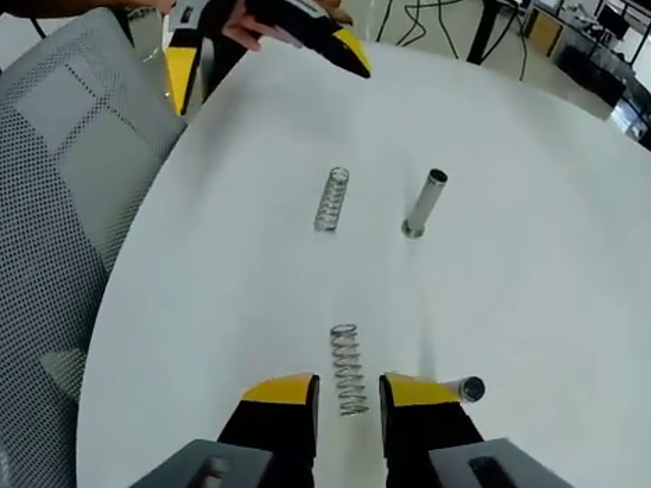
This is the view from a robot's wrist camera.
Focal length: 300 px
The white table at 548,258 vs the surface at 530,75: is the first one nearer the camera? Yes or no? Yes
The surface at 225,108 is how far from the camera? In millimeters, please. 292 millimeters
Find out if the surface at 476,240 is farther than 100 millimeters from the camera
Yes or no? Yes
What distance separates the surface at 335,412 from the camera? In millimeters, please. 139 millimeters
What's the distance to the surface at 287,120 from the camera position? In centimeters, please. 27.9 centimeters
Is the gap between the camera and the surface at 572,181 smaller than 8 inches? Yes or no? No
